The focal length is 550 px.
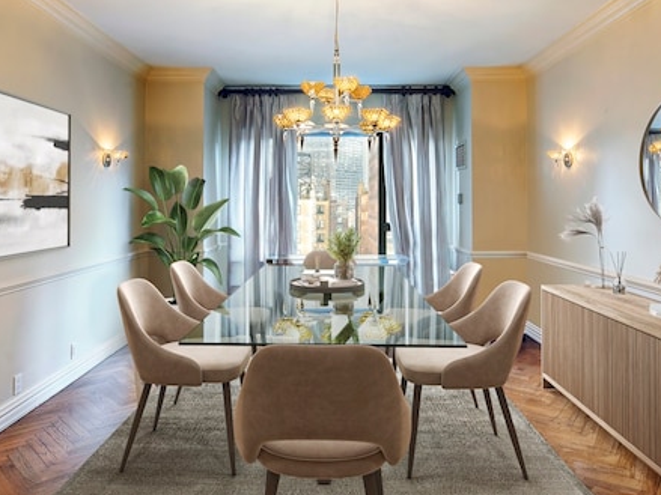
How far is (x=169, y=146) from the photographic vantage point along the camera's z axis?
5.51 m

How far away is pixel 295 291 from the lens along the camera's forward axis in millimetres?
3229

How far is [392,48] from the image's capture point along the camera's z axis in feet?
15.6

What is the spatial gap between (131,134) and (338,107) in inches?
105

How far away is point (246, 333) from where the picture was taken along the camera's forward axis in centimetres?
228

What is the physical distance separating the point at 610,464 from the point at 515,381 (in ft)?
4.36

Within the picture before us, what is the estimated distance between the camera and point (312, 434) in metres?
1.71

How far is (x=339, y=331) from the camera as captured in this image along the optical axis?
90.6 inches

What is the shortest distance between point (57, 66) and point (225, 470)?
2.96 meters

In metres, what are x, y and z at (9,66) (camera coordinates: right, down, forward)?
(-1.91, -1.08, 3.22)

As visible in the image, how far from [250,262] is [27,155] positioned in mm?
3049

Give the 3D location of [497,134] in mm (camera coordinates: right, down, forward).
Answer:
(1694, -1146, 5583)

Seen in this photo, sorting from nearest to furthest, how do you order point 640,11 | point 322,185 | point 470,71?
point 640,11 < point 470,71 < point 322,185

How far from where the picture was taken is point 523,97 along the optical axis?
556 centimetres

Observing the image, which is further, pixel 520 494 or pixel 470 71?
pixel 470 71

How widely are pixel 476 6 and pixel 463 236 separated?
2694 millimetres

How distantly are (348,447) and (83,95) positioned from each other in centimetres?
358

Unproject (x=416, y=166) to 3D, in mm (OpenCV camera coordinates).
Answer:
(968, -920, 6206)

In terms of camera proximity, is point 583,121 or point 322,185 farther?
point 322,185

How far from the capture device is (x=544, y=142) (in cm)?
514

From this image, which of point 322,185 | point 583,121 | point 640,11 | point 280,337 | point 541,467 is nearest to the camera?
point 280,337

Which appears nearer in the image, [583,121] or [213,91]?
[583,121]

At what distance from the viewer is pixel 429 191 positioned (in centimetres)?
622
